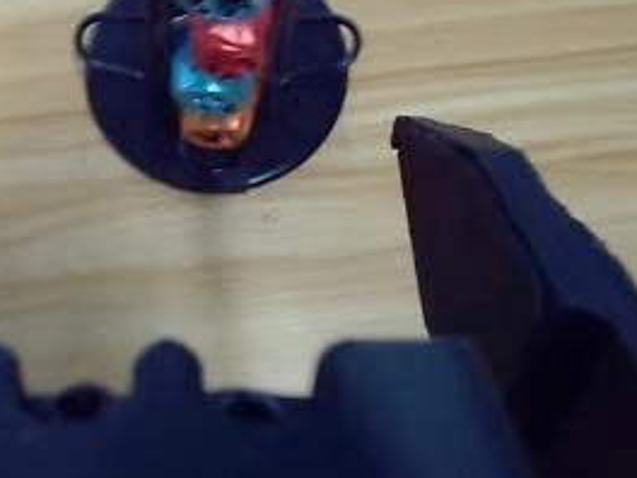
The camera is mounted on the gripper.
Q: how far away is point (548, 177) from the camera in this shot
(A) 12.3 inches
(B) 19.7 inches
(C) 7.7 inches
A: (A) 12.3 inches
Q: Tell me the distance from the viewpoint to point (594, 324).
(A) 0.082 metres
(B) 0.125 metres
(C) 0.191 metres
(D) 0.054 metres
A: (A) 0.082 metres
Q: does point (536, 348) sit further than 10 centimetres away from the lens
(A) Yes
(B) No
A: (B) No
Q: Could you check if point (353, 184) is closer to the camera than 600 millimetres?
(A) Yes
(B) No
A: (A) Yes
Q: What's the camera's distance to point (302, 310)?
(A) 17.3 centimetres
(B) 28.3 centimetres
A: (B) 28.3 centimetres
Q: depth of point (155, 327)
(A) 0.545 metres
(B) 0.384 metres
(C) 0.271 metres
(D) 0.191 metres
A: (C) 0.271 metres
